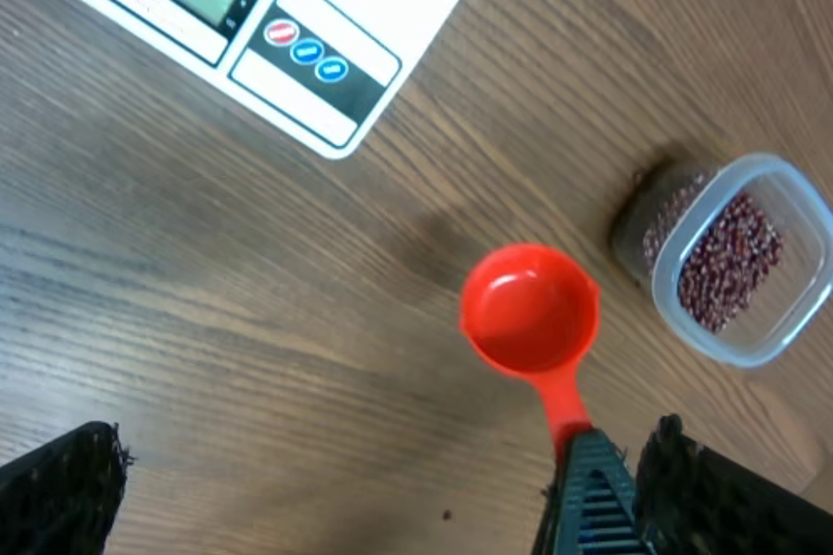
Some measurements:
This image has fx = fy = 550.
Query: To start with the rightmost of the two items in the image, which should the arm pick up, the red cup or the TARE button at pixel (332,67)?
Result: The red cup.
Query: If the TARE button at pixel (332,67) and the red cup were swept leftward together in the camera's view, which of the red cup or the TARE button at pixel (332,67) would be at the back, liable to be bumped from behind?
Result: The red cup.
